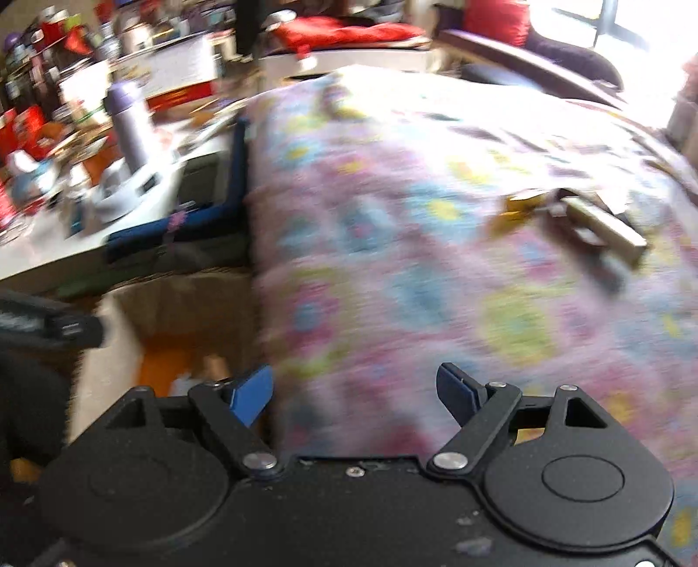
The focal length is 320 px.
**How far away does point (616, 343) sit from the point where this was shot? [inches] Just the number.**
6.6

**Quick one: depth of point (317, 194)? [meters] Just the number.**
0.281

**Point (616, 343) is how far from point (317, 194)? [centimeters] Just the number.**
26.9

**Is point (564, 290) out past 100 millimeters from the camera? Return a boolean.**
True

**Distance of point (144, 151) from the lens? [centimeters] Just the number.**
39.6

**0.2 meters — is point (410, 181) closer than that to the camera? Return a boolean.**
False

